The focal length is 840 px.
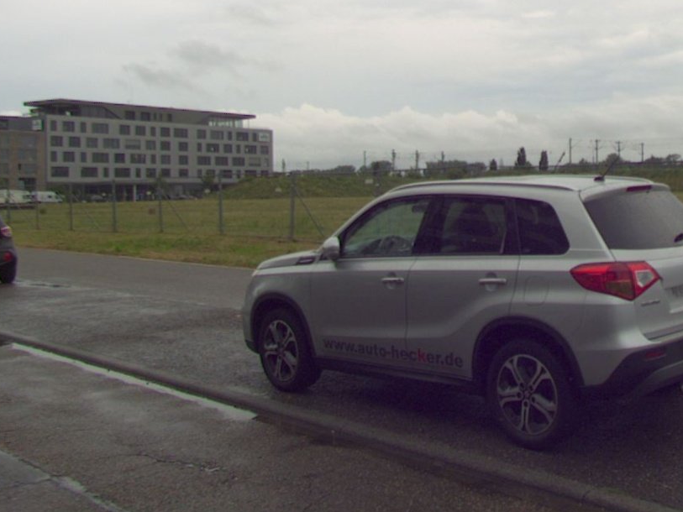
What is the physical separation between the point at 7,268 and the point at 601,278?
1387 cm

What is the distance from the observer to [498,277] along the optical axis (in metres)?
5.05

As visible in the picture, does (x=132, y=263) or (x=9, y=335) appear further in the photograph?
(x=132, y=263)

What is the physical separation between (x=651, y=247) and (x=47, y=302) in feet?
32.7

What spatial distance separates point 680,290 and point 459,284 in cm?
137

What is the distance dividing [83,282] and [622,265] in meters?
12.0

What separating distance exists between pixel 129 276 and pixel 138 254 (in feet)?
13.3

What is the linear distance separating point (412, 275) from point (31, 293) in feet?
31.7

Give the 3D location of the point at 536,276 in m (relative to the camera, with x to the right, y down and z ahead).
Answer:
(1.16, 0.13, 4.88)

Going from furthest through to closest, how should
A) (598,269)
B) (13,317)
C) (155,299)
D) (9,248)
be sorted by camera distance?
(9,248)
(155,299)
(13,317)
(598,269)

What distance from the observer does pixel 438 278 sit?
547 centimetres

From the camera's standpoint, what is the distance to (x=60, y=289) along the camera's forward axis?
46.3 feet

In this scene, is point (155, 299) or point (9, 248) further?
point (9, 248)

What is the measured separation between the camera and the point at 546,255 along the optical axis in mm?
4880

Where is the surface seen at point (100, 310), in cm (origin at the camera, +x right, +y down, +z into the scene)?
(-297, 66, 1159)

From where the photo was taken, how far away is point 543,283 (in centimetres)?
483

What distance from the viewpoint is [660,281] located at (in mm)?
4681

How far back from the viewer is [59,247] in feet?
77.3

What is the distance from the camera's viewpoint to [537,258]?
488cm

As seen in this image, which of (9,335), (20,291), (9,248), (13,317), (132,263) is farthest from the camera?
(132,263)

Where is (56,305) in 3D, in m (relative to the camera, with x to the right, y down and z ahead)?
(-3.73, 0.63, 12.38)

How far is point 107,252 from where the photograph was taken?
21.1 meters

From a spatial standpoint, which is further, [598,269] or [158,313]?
[158,313]
